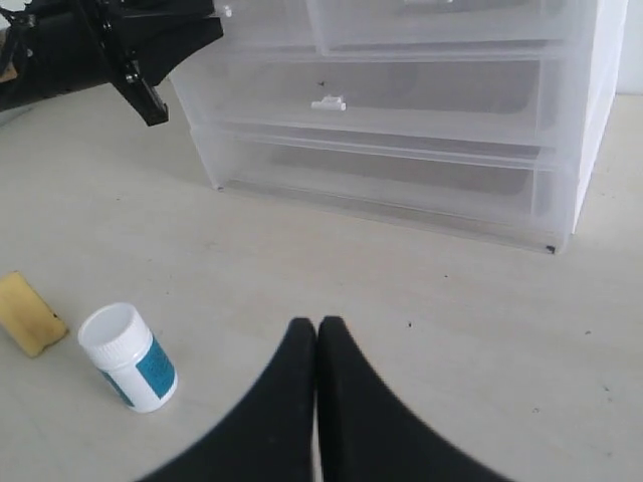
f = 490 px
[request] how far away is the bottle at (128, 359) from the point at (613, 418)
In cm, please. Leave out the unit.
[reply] 26.8
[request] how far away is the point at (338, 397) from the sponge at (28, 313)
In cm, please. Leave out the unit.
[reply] 39.1
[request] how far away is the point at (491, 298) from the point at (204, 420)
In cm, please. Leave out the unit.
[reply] 20.4
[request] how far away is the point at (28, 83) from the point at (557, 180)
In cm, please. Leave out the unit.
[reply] 36.3
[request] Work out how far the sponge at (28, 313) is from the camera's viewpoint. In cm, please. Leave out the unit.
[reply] 39.3
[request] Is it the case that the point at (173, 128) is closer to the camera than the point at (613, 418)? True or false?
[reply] False
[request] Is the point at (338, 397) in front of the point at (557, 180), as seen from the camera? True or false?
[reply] True
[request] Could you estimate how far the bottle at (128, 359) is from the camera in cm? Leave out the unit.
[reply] 29.6
